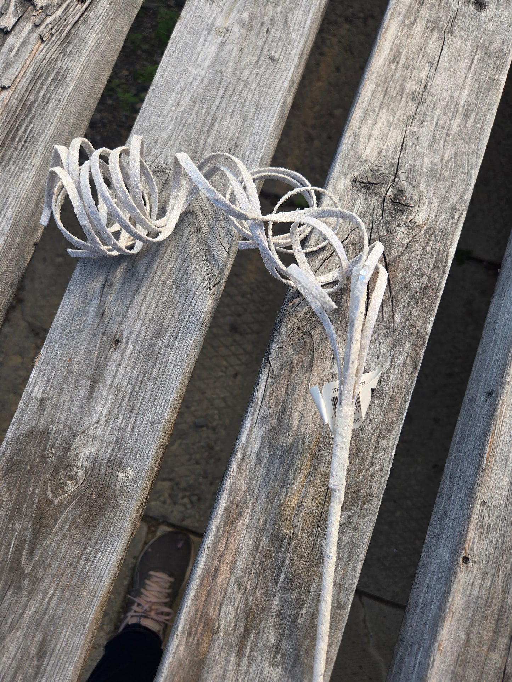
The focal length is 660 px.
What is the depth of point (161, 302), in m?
0.944
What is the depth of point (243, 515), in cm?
90.0
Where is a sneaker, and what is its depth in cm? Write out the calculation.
Location: (159, 581)
Edge pixels: (142, 625), (178, 532)
Apparent size = √((178 − 142)² + (625 − 532)²) = 100 px
True size ≈ 20.0 cm
Depth = focal length × true size ÷ apparent size = 660 × 20.0 ÷ 100 = 132.0 cm
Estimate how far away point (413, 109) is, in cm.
99.1
